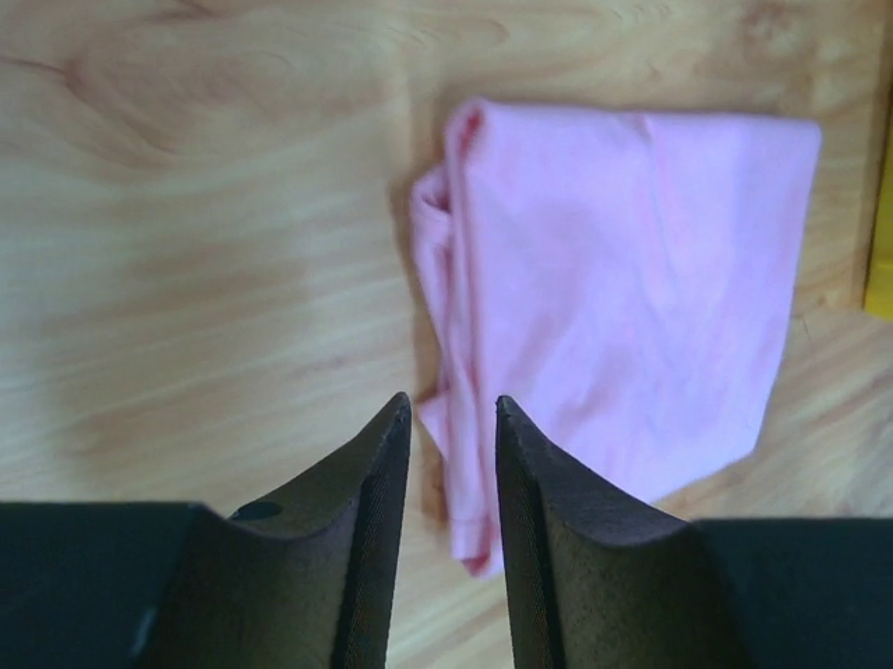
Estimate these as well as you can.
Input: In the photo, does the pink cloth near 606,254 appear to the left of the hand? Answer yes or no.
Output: no
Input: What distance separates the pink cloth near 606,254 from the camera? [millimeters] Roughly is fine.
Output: 243 millimeters
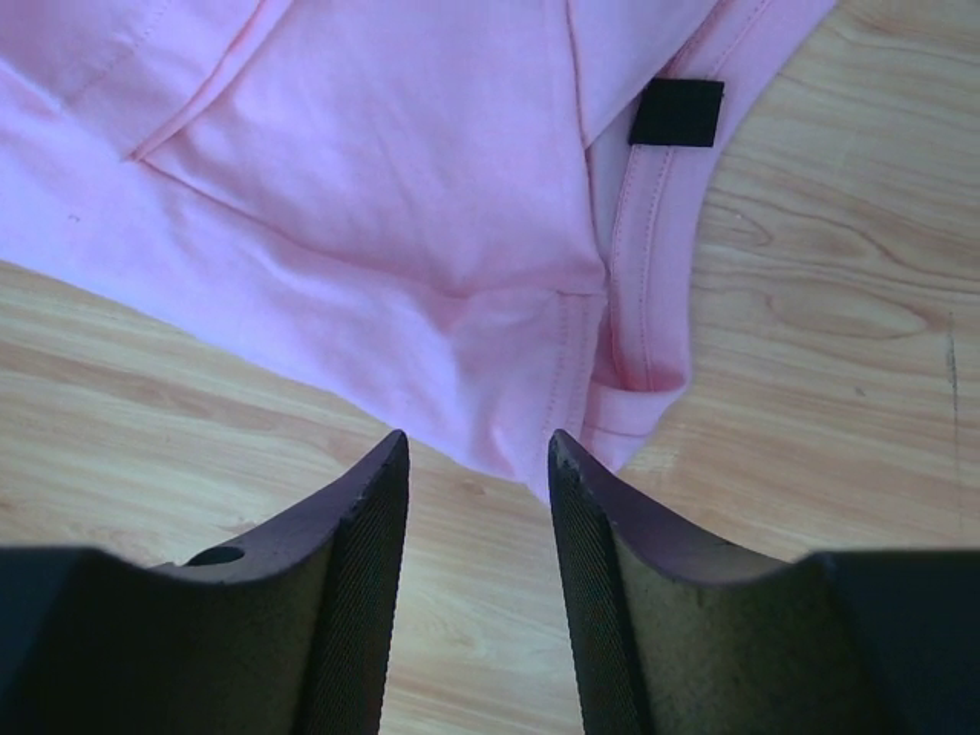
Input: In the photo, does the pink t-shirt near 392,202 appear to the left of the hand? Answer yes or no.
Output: yes
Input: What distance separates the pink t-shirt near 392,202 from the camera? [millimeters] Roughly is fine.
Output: 172 millimeters
